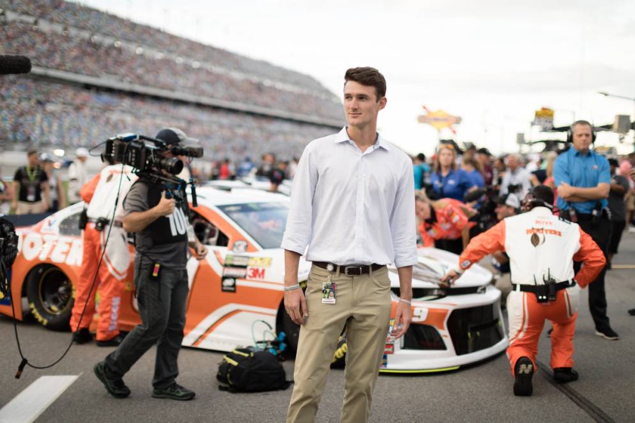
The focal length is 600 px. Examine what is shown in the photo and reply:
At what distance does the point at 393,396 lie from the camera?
417 cm

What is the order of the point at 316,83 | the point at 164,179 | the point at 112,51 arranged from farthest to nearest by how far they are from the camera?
the point at 316,83 > the point at 112,51 > the point at 164,179

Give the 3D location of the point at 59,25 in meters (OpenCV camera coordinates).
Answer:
(-16.03, -11.53, 37.19)

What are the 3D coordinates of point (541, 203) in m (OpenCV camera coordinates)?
(1.65, -0.06, 4.42)

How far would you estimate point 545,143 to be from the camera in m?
12.6

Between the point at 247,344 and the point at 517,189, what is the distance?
5172 mm

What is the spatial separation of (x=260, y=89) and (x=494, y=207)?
4877 cm

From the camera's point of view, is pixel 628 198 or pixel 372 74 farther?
pixel 628 198

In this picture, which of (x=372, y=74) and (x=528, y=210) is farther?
(x=528, y=210)

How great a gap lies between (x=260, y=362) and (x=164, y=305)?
840 millimetres

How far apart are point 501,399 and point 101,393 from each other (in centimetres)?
280

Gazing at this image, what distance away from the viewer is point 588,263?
4.41 metres

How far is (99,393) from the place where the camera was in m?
4.27

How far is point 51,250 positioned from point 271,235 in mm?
2288

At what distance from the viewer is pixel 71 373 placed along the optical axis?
4711mm

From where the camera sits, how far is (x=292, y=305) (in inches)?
102

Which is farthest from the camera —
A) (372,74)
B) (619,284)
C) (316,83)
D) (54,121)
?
(316,83)

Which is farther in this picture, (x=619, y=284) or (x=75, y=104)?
(x=75, y=104)

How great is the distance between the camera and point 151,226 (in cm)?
406

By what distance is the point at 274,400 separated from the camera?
4.12m

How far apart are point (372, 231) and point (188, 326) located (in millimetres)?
3048

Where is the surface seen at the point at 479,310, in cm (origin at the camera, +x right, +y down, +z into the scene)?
(128, 78, 474)

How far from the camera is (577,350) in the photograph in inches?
206
